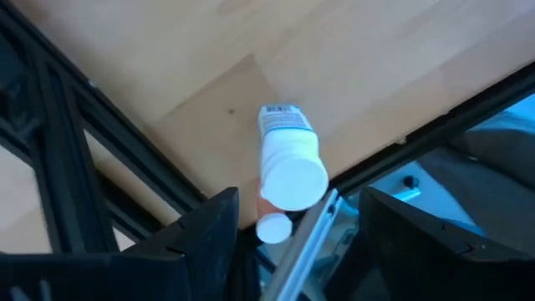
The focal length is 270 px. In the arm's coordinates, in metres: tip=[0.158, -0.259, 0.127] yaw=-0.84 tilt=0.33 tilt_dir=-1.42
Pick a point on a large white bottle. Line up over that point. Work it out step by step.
Large white bottle: pixel (288, 159)
Going straight down, the gripper lands at: (237, 98)
Error right in the image ~ 0.015 m
Error up in the image ~ -0.011 m
Image right, in the arm's axes = (cos(yaw), sin(yaw)) = (cos(-0.84), sin(-0.84)) = (0.667, -0.745)
Image up, in the arm's axes = (-sin(yaw), cos(yaw)) = (0.745, 0.667)
Move = error right * image right + error up * image up = 0.015 * (0.667, -0.745) + (-0.011) * (0.745, 0.667) = (0.002, -0.019) m
Target = tip + move = (0.158, -0.259) + (0.002, -0.019) = (0.160, -0.278) m
Length of the move = sqrt(0.002**2 + (-0.019)**2) = 0.019 m
Lined up already (within 0.02 m)? 0.019 < 0.02, so yes
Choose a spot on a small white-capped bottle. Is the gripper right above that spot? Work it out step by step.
Small white-capped bottle: pixel (273, 227)
Going straight down, the gripper lands at: (237, 98)
Error right in the image ~ 0.012 m
Error up in the image ~ -0.083 m
Image right, in the arm's axes = (cos(yaw), sin(yaw)) = (cos(-0.84), sin(-0.84)) = (0.667, -0.745)
Image up, in the arm's axes = (-sin(yaw), cos(yaw)) = (0.745, 0.667)
Move = error right * image right + error up * image up = 0.012 * (0.667, -0.745) + (-0.083) * (0.745, 0.667) = (-0.054, -0.064) m
Target = tip + move = (0.158, -0.259) + (-0.054, -0.064) = (0.104, -0.323) m
Length of the move = sqrt((-0.054)**2 + (-0.064)**2) = 0.084 m
Lined up (within 0.02 m)? 0.084 >= 0.02, so no
